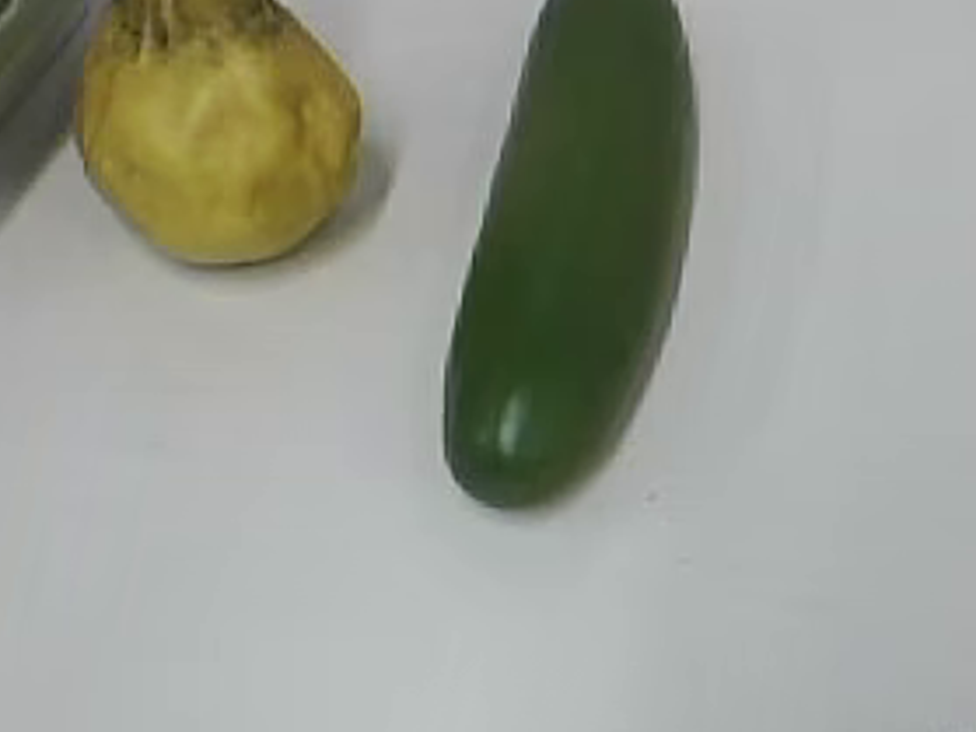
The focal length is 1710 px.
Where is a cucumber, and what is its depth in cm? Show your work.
Position in the image: (582, 246)
Endpoints: (488, 210), (680, 262)
Size in pixels = sqrt((680 - 488)**2 + (262 - 210)**2) = 199 px
Physical size ~ 4.7 cm
Depth = focal length * physical size / size in pixels = 1710 * 4.7 / 199 = 40.4 cm
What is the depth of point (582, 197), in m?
0.397
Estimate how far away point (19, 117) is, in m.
0.461
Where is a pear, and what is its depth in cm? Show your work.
Position in the image: (215, 106)
Endpoints: (81, 150), (291, 16)
Size in pixels = sqrt((291 - 81)**2 + (150 - 16)**2) = 249 px
Physical size ~ 5.8 cm
Depth = focal length * physical size / size in pixels = 1710 * 5.8 / 249 = 39.8 cm
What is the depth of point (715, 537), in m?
0.392
